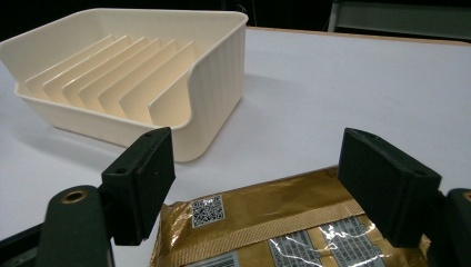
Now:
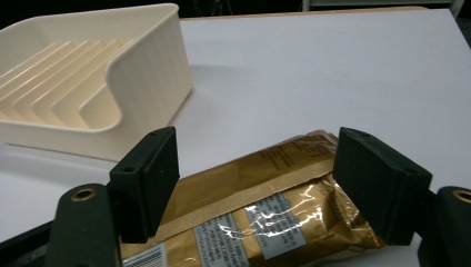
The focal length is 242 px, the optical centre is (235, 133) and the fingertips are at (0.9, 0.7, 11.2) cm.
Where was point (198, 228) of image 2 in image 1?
[272, 241]
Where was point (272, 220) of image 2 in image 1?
[349, 243]
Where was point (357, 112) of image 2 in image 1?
[414, 142]
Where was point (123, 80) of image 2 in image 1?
[199, 83]
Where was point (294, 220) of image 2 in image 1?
[372, 246]
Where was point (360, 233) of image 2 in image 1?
out of view
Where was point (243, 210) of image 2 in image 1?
[318, 229]
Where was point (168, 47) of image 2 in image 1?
[234, 55]
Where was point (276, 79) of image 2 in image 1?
[326, 98]
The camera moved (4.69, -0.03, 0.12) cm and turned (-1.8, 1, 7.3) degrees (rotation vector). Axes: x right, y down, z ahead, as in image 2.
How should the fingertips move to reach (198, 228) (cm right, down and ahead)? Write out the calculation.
Match in image 1: (272, 241)
Lens distortion: small
Without the rotation = (272, 241) rotated by (1.8, -1, -7.3) degrees = (280, 227)
Disparity in x = 280 − 198 = 82 px
Pixels from centre = 280 − 235 = 45 px
Depth = (focal length × move right − pixels from centre × move ahead) ÷ disparity = (242 × 4.69 − 45 × 0.12) ÷ 82 = (1134.98 − 5.4) ÷ 82 = 1129.58 ÷ 82 = 13.8 cm
Right of the camera = (x − centre x) × depth ÷ focal length = (198 − 235) × 13.8 ÷ 242 = -2.1 cm
Down from the camera = (y − centre y) × depth ÷ focal length = (228 − 133) × 13.8 ÷ 242 = 5.4 cm
From the fingertips = (right, down, depth) − fingertips = (-2.1, 5.4, 13.8) − (0.9, 0.7, 11.2) = (-3.0, 4.7, 2.6) cm
Between the fingers? no
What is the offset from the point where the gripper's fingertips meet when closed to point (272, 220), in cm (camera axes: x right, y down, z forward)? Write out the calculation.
Match in image 1: (349, 243)
Lens distortion: small
Without the rotation = (349, 243) rotated by (1.8, -1, -7.3) degrees = (355, 218)
Disparity in x = 355 − 272 = 83 px
Pixels from centre = 355 − 235 = 120 px
Depth = (focal length × move right − pixels from centre × move ahead) ÷ disparity = (242 × 4.69 − 120 × 0.12) ÷ 83 = (1134.98 − 14.4) ÷ 83 = 1120.58 ÷ 83 = 13.5 cm
Right of the camera = (x − centre x) × depth ÷ focal length = (272 − 235) × 13.5 ÷ 242 = 2.1 cm
Down from the camera = (y − centre y) × depth ÷ focal length = (220 − 133) × 13.5 ÷ 242 = 4.9 cm
From the fingertips = (right, down, depth) − fingertips = (2.1, 4.9, 13.5) − (0.9, 0.7, 11.2) = (1.2, 4.2, 2.3) cm
Between the fingers? no
